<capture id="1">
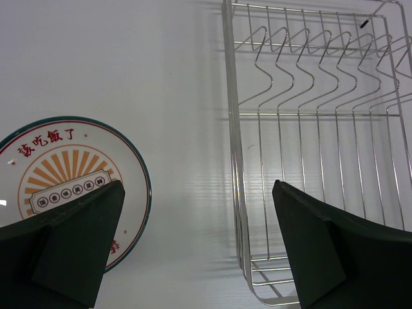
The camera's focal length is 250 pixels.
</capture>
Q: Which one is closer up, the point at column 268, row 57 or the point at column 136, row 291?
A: That would be the point at column 136, row 291.
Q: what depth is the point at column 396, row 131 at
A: 0.412 m from the camera.
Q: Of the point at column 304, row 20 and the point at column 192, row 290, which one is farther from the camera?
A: The point at column 304, row 20.
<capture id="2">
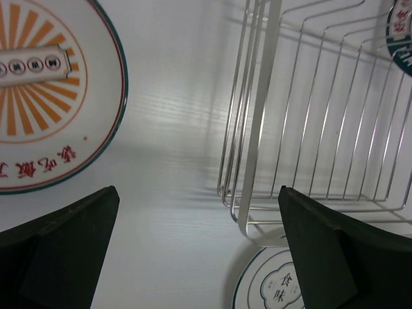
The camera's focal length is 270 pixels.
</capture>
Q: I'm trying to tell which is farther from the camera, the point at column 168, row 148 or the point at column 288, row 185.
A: That's the point at column 288, row 185.
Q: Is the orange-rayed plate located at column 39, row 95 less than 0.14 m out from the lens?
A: no
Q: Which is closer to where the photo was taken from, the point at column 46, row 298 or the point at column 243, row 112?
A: The point at column 46, row 298, I think.
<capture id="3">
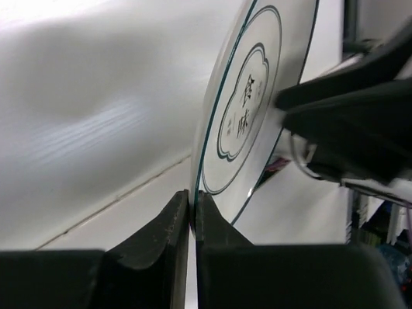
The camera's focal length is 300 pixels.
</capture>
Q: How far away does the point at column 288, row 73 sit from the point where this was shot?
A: That's 0.232 m.
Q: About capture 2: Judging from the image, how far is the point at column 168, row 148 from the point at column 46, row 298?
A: About 0.220 m, straight-line.
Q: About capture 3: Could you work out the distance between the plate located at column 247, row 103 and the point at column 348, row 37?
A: Looks like 0.640 m.
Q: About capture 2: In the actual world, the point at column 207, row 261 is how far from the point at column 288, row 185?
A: Roughly 0.143 m.
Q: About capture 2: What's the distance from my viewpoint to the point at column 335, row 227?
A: It's about 0.084 m away.
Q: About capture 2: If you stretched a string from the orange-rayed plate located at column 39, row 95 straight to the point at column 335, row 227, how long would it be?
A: approx 0.259 m
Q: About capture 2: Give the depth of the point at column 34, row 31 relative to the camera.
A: It's roughly 0.234 m from the lens.
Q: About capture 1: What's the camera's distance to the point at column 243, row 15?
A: Maybe 0.397 m.
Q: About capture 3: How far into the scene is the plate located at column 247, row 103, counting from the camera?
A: Estimated at 0.188 m.
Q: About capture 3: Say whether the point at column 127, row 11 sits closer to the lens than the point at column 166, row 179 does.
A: yes
